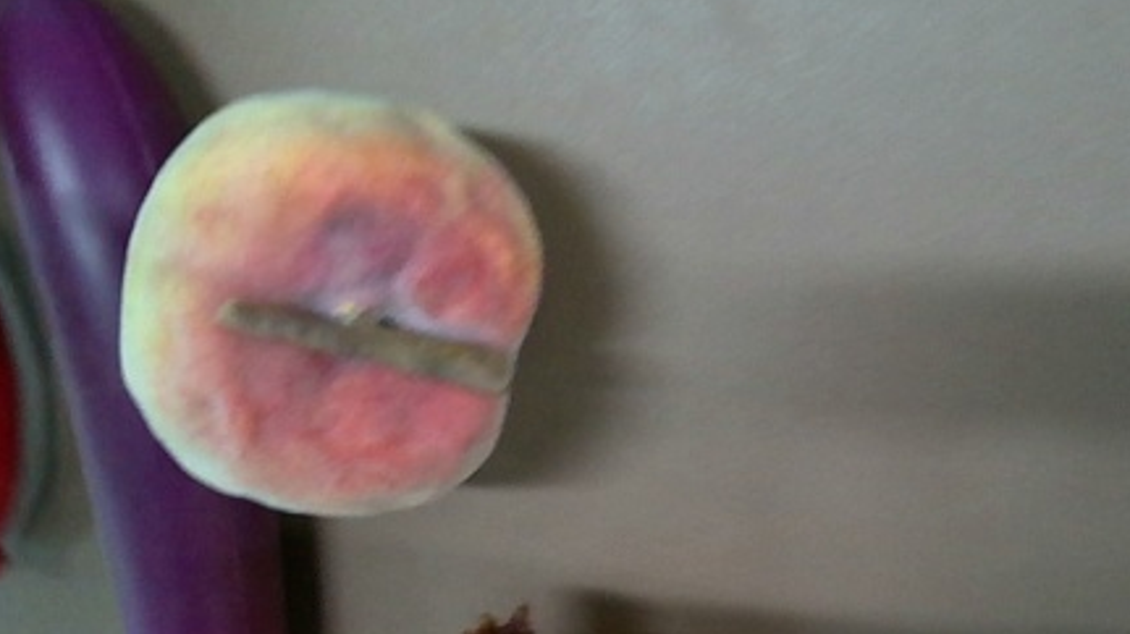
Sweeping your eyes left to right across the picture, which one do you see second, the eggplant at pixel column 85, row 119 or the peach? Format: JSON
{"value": "the peach"}

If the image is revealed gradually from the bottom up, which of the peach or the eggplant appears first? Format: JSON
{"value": "the peach"}

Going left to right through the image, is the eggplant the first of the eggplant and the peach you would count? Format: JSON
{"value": "yes"}

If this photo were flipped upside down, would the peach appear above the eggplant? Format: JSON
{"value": "yes"}

